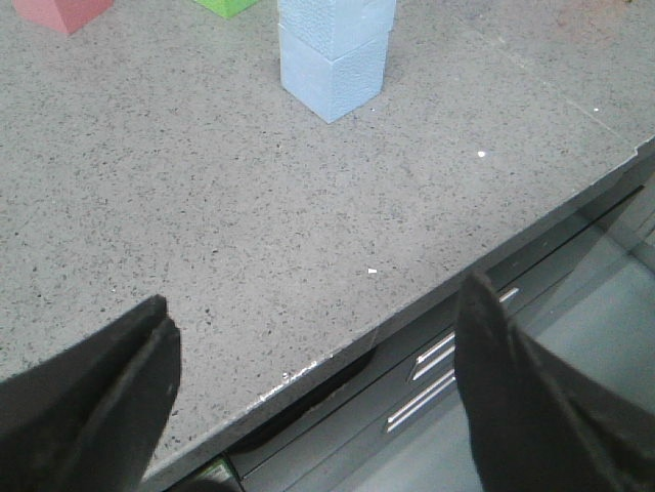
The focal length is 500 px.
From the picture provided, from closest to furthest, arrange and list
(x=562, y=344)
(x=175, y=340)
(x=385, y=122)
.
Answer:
(x=175, y=340), (x=385, y=122), (x=562, y=344)

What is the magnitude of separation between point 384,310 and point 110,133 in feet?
0.81

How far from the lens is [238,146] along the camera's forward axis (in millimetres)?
381

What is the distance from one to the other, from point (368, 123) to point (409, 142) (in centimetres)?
3.7

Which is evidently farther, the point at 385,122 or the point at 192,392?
the point at 385,122

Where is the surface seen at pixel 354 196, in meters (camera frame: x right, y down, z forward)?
(0.019, -0.019, 0.358)

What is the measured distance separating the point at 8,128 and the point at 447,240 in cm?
33.5

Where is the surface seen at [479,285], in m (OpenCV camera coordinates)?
(0.032, 0.013, 0.108)

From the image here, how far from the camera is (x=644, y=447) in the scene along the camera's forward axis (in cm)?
6.4

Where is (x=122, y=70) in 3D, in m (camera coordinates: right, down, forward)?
(-0.174, -0.129, 0.427)

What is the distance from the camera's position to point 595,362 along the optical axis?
1050 mm

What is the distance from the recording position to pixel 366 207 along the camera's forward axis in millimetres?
352

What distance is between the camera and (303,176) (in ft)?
1.20

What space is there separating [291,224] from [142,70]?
20.5 centimetres

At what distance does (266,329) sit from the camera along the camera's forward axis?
29.7 cm

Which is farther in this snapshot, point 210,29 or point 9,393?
point 210,29

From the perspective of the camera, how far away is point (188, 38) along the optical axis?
17.92 inches

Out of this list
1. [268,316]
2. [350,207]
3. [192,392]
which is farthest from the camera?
[350,207]

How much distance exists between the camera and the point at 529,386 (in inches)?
3.28

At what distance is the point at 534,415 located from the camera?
81 millimetres

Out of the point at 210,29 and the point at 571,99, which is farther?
the point at 210,29

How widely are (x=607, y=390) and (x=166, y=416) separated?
3.21 inches

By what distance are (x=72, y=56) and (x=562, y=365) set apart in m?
0.47
